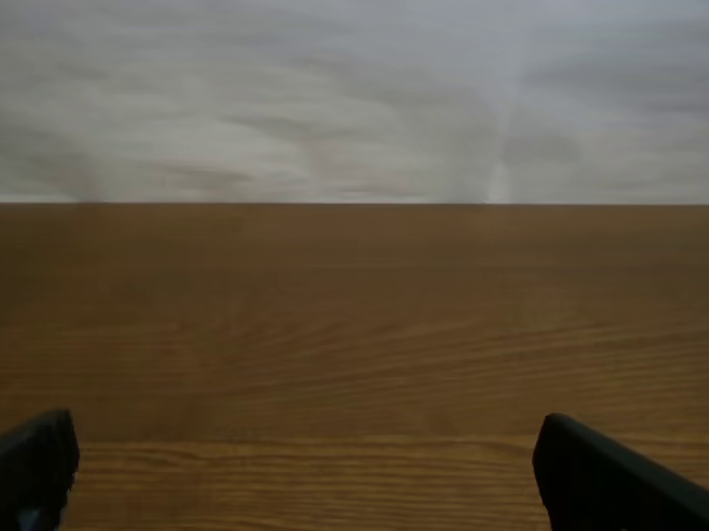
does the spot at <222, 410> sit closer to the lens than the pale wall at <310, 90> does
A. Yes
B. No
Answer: A. Yes
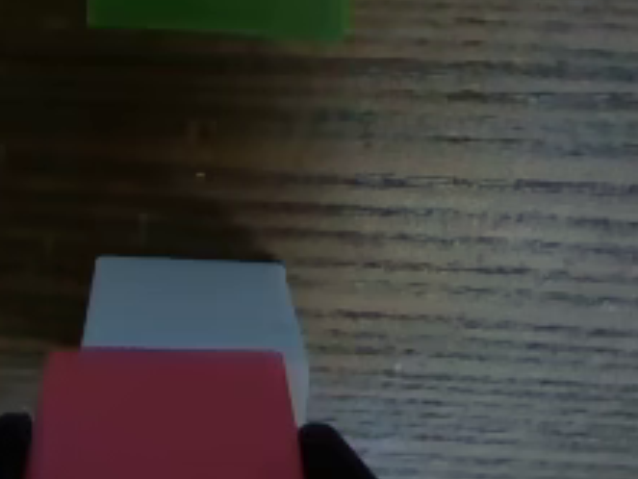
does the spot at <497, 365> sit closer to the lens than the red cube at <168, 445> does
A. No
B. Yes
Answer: A. No
